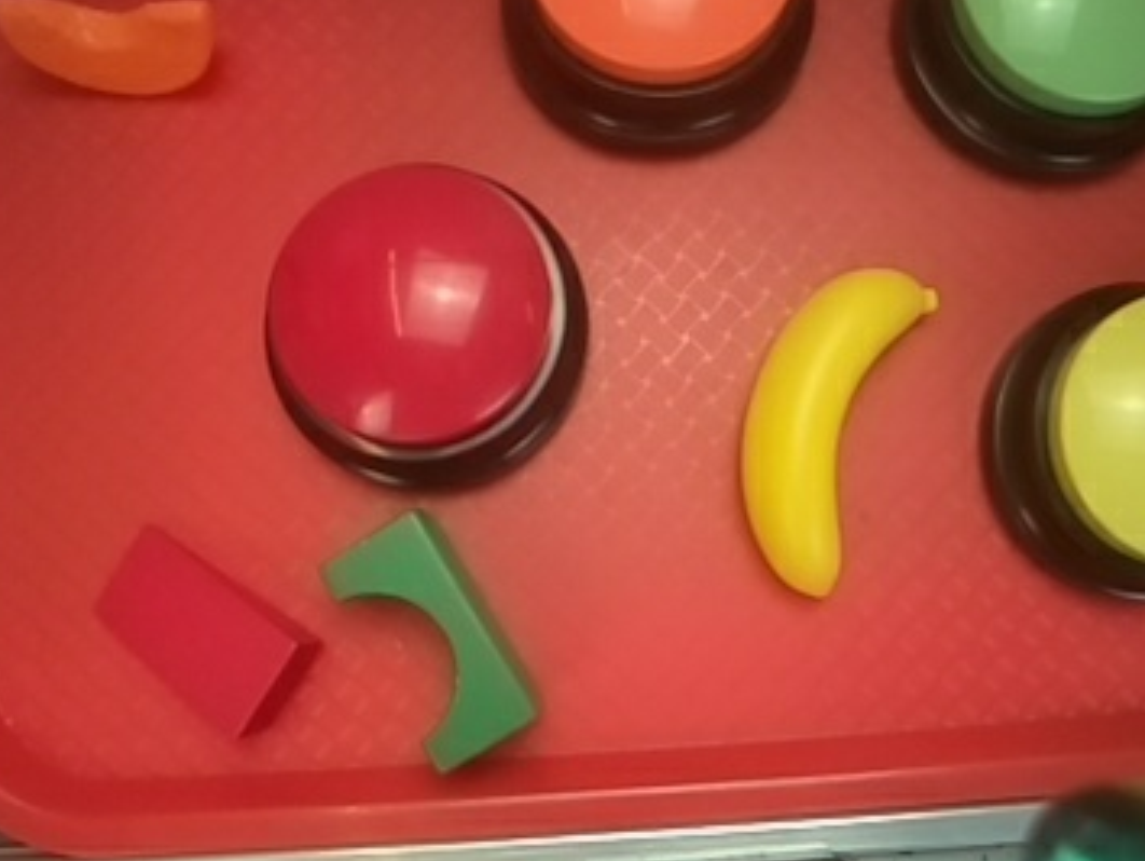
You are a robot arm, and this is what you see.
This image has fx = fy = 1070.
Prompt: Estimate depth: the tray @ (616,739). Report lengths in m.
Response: Looks like 0.294 m.

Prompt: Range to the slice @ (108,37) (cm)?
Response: Somewhere near 28.5 cm.

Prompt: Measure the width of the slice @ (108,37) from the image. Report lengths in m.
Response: Best guess: 0.022 m.

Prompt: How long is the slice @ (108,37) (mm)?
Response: I make the slice @ (108,37) about 58 mm.

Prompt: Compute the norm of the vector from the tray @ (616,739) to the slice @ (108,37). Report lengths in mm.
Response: The distance is about 240 mm.

